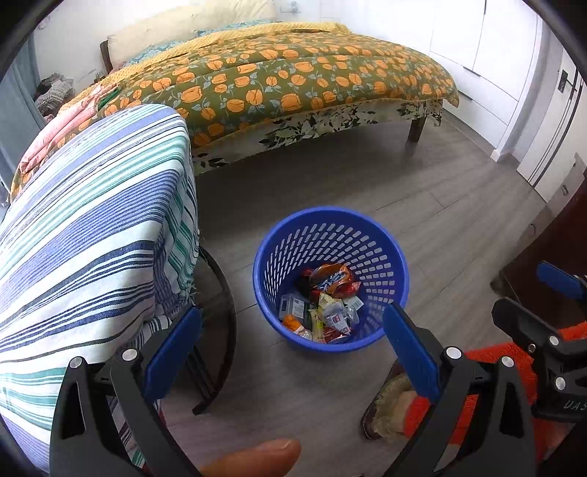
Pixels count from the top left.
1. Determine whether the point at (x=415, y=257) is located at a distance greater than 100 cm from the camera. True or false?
False.
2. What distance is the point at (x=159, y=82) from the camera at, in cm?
36.9 cm.
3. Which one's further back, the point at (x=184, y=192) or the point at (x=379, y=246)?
The point at (x=379, y=246).
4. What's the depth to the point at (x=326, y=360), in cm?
49.9 cm.
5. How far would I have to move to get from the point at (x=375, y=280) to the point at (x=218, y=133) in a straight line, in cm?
48.6 cm.
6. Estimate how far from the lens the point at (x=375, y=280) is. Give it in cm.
44.3 cm.
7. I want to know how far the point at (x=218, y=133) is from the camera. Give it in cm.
46.4 cm.
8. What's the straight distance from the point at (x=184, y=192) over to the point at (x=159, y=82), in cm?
41.6 cm.
